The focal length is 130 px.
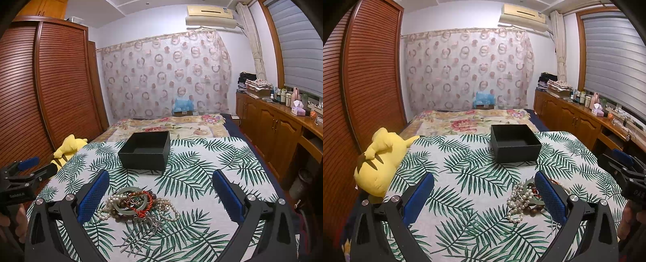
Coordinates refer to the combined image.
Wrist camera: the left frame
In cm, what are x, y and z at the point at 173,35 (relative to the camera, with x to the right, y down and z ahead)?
(21.3, -166.3, 169.1)

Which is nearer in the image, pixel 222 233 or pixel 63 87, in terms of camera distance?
pixel 222 233

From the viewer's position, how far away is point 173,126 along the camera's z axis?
4.485 ft

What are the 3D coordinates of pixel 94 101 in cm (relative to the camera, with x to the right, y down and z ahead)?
(-81.7, -36.0, 133.7)

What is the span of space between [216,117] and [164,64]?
1276mm

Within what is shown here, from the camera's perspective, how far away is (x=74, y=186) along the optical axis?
0.284 meters

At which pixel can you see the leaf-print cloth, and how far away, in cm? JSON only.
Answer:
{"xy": [202, 177], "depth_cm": 28.0}

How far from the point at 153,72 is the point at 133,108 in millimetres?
788

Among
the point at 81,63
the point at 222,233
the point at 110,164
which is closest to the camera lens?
the point at 222,233

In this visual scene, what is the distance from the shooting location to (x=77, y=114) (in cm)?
107.0

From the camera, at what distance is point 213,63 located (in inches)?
69.87

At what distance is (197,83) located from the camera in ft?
6.539

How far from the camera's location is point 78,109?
1085 mm

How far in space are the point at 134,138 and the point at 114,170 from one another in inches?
5.26

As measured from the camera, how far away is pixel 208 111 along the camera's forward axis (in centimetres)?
211.5

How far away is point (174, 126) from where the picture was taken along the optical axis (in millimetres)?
1365

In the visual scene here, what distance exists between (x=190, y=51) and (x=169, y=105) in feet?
3.535

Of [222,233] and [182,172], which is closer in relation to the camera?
[222,233]
